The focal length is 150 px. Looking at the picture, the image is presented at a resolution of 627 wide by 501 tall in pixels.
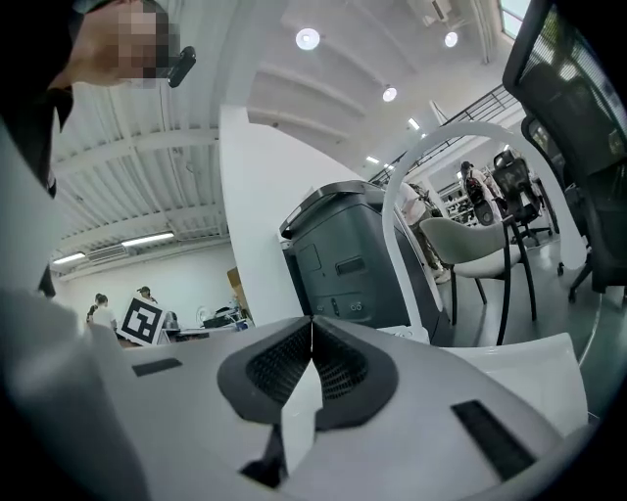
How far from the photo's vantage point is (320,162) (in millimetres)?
2584

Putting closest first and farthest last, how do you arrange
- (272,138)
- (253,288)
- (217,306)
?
1. (253,288)
2. (272,138)
3. (217,306)

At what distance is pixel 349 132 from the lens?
17.285 ft

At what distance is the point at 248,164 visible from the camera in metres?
0.840

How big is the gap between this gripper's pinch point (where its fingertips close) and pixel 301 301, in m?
0.716

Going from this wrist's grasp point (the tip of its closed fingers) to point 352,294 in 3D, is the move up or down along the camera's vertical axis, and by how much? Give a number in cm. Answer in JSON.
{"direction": "down", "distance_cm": 12.5}

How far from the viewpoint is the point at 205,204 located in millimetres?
2476

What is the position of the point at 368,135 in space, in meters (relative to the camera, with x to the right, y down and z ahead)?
(2.246, -4.598, 5.042)

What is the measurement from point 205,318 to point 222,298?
68.0 cm

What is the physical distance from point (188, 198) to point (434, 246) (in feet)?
10.800

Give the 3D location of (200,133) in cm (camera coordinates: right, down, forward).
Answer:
(-123.3, -123.6, 113.1)

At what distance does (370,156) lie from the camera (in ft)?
20.059

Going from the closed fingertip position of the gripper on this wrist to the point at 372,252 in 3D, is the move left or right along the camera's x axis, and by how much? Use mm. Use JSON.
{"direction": "right", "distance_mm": 209}

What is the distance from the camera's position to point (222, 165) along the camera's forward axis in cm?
74.2

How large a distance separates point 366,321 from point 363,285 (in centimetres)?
14.5

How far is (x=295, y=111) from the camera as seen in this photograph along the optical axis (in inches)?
149.85

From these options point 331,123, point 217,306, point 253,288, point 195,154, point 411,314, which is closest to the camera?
point 411,314

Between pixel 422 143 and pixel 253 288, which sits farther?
pixel 253 288

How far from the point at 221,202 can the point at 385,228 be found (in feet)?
9.326

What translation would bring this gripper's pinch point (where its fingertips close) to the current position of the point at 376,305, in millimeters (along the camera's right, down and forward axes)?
(227, 153, 373)

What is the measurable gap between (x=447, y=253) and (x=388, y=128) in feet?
21.842

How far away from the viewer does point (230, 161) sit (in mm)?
774

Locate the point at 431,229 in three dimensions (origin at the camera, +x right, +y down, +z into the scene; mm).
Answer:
(571, -87, 609)

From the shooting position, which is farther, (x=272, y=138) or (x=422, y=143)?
(x=272, y=138)

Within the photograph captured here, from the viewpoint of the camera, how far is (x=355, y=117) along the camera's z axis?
4551mm

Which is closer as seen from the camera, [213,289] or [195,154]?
[195,154]

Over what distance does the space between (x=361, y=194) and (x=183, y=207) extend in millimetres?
3206
